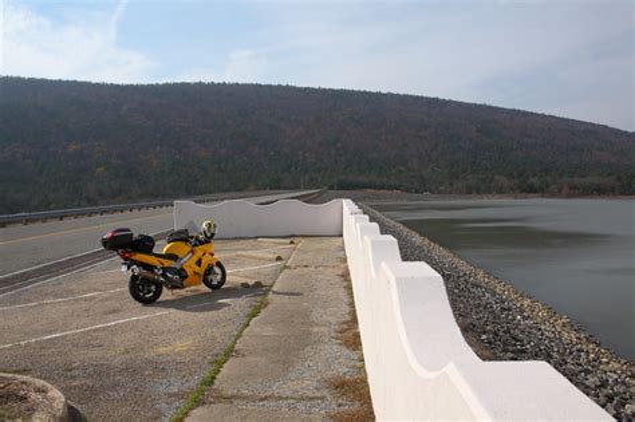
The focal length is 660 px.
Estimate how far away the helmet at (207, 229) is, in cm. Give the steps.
Edge pixels: (209, 219), (209, 239)
Real size ≈ 29.9 cm
Size in pixels = 239 - 219 = 20 px
Distance from the camera = focal length · real size / size in pixels = 660 · 29.9 / 20 = 986.7 cm
